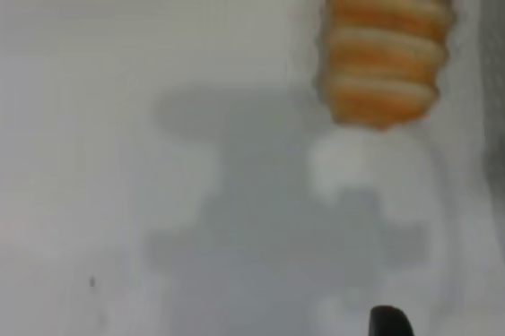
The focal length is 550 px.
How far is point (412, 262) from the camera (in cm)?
32.2
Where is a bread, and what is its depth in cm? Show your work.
Location: (387, 53)
Opposite edges: (326, 64), (443, 64)
Size in pixels = 443 - 326 = 117 px
True size: about 5.8 cm
Distance = focal length * true size / size in pixels = 550 * 5.8 / 117 = 27.3 cm
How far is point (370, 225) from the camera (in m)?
0.318
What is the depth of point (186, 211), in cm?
31.2
